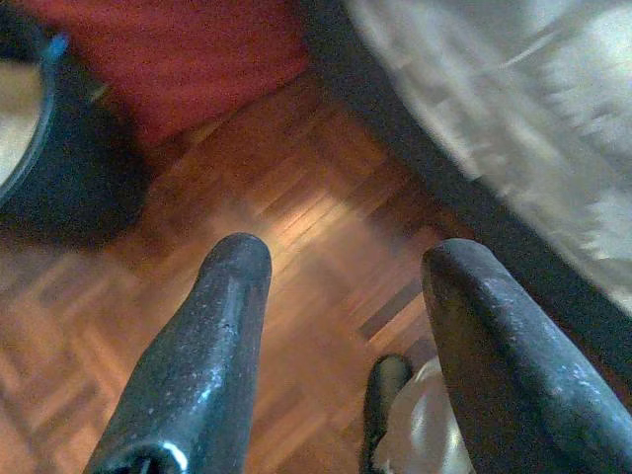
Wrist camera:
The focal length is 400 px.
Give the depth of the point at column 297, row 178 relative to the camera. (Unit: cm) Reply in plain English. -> From the lens, the point at column 297, row 178 is about 67.5 centimetres away.
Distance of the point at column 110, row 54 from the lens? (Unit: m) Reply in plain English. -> The point at column 110, row 54 has a depth from the camera of 0.512 metres.
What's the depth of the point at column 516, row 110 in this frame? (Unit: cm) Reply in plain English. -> In this image, the depth of the point at column 516, row 110 is roughly 34.2 centimetres.
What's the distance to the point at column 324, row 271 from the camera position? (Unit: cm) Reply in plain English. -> The depth of the point at column 324, row 271 is 64.9 centimetres.
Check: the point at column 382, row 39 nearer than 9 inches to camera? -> No.
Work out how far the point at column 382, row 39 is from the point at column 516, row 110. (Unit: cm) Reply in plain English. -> The actual distance between the point at column 382, row 39 and the point at column 516, row 110 is close to 16.3 centimetres.
